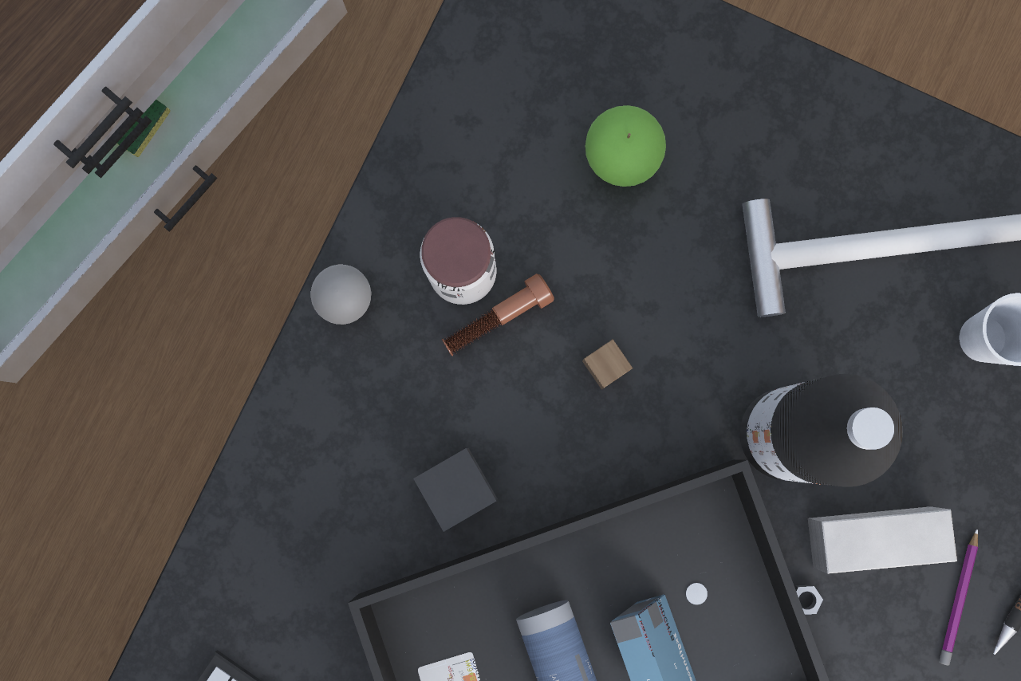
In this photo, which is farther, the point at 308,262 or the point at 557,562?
the point at 308,262

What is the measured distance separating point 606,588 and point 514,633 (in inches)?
3.82

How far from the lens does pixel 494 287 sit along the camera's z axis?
4.114 feet

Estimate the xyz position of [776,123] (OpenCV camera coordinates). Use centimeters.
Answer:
(26.0, -21.2, 126.5)

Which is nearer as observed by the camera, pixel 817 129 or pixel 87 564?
pixel 817 129

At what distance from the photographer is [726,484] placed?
1233mm

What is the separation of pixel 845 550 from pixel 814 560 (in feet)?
0.18

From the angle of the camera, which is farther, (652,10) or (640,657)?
(652,10)

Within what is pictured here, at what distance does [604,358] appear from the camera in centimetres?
121.4

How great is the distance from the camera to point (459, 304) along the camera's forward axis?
4.086 ft

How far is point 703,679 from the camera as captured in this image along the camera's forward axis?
3.994 feet

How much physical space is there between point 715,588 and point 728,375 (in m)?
0.20

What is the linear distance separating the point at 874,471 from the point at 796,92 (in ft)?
1.45

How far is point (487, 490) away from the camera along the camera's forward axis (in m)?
1.18

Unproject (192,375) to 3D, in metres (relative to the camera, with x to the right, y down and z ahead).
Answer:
(-0.496, 0.054, 2.020)

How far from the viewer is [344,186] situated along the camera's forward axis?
6.703 ft

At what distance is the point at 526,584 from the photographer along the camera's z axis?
4.023 feet

